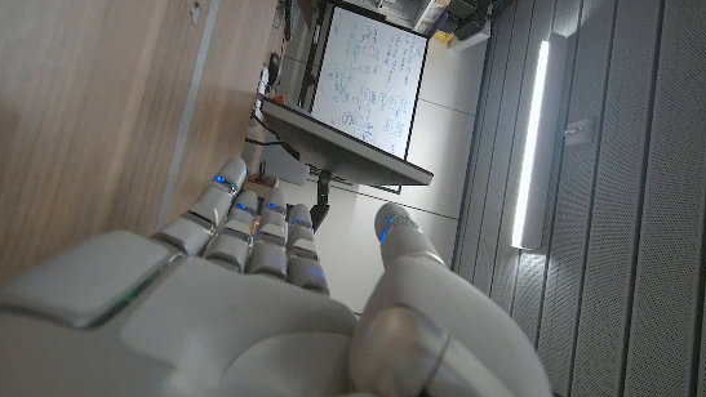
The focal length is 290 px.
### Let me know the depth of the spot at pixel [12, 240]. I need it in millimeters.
About 102mm.

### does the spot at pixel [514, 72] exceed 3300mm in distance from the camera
no

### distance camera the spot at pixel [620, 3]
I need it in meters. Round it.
1.53m or so.

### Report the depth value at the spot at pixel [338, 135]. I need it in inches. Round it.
About 22in.

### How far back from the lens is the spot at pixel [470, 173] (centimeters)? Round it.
It's roughly 231cm from the lens.

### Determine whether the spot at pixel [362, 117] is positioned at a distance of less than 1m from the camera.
no

